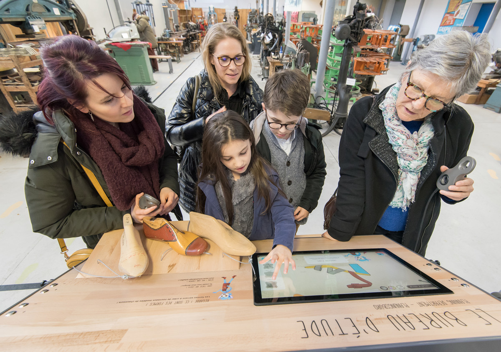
Give me the depth of the floral print scarf near column 405, row 148.
[A] 3403 mm [B] 1699 mm [C] 424 mm [D] 849 mm
Answer: [D]
